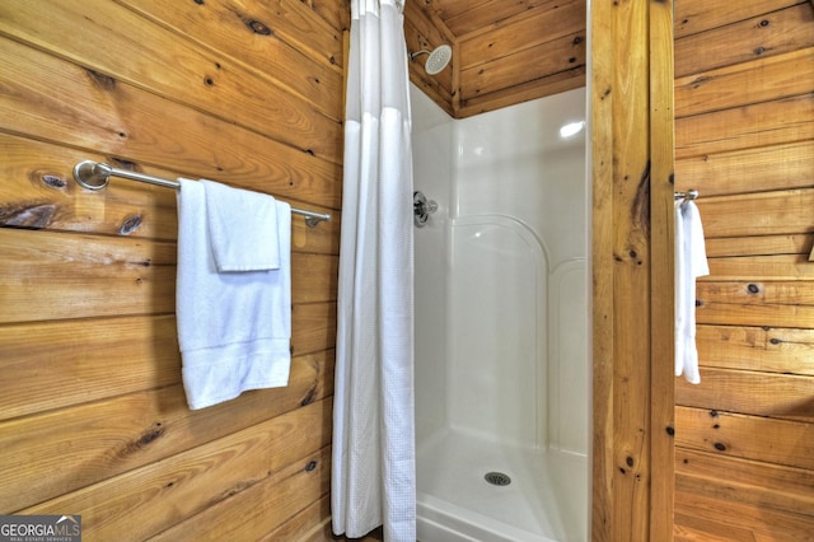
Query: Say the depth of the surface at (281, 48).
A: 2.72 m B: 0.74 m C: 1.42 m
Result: C: 1.42 m
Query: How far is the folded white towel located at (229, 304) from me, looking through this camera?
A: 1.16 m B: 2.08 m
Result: A: 1.16 m
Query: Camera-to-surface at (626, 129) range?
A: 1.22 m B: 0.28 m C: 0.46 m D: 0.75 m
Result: A: 1.22 m
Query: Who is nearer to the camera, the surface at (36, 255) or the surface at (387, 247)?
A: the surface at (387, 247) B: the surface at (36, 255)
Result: B: the surface at (36, 255)
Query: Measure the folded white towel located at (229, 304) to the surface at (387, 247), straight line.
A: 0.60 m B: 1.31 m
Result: A: 0.60 m
